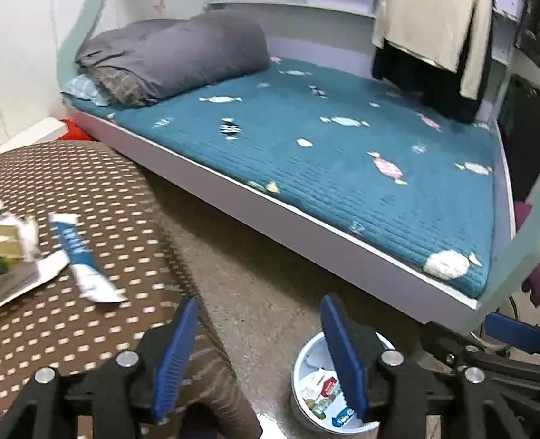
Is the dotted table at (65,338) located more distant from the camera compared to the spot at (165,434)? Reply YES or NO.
YES.
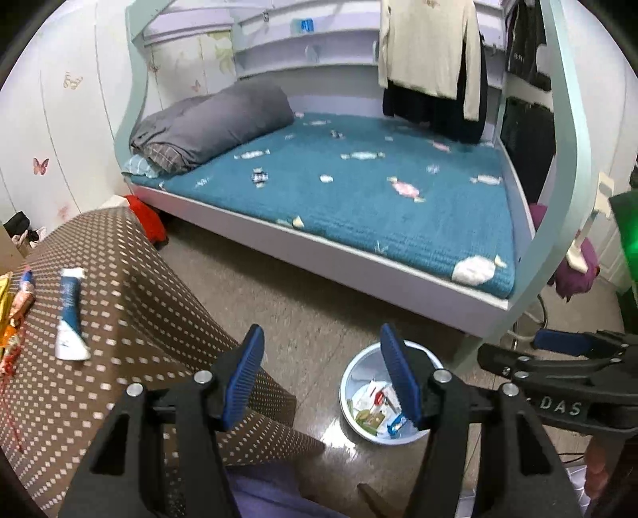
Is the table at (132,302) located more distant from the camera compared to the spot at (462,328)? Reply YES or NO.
NO.
